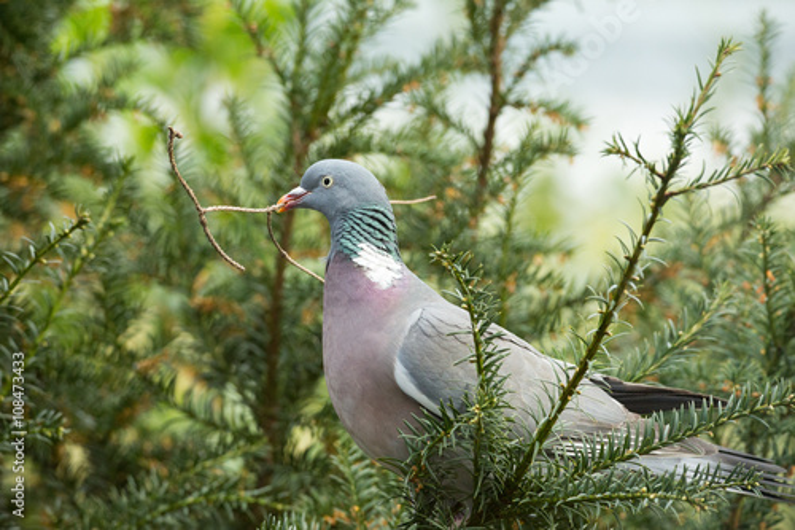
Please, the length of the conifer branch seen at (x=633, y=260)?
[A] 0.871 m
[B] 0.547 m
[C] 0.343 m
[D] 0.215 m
C
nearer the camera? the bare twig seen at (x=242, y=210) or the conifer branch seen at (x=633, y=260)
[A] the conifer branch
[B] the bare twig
A
